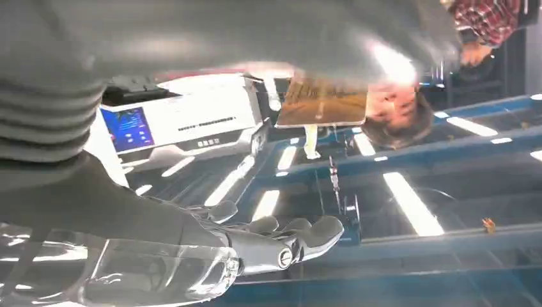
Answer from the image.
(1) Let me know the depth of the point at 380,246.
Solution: ~2.29m.
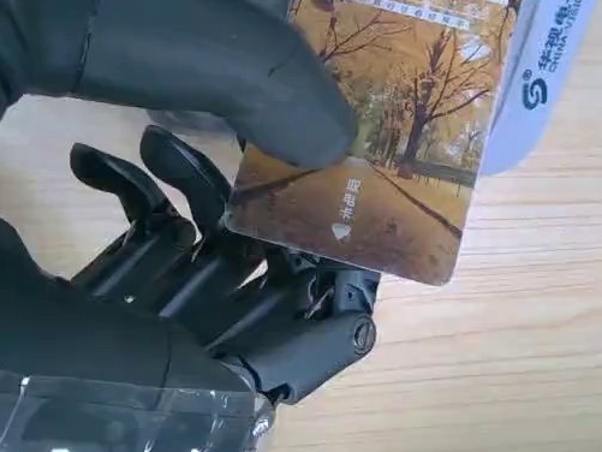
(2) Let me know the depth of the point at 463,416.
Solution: ~0.27m.
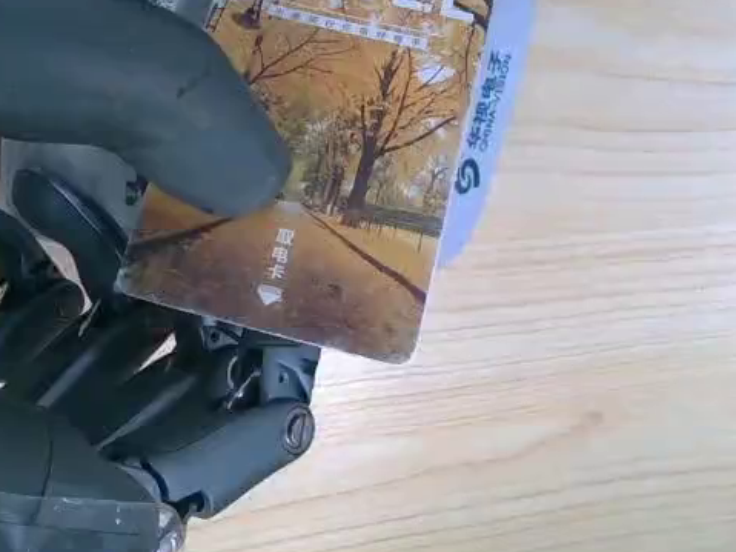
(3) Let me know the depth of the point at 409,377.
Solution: ~0.23m.
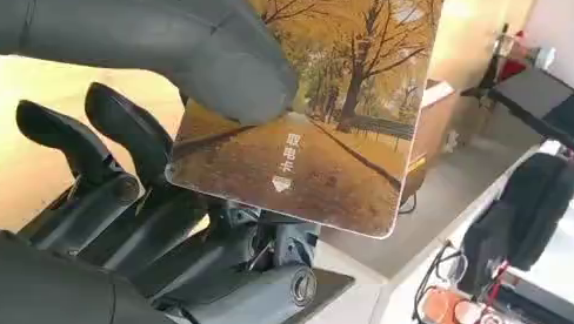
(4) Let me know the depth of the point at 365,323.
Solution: ~0.67m.
